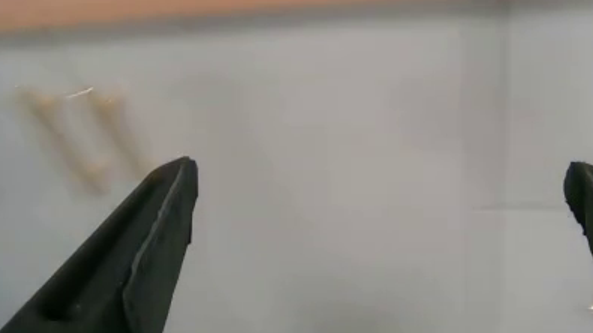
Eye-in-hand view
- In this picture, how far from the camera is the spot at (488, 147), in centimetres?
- 43.6 cm, roughly.
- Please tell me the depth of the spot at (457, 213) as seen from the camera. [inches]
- Maybe 19.7 in.
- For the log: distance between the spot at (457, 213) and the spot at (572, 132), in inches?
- Estimated: 5.7 in.
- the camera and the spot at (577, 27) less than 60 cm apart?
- yep
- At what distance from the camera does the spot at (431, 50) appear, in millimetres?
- Somewhere near 389 mm.
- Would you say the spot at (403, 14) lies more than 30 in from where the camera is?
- nope
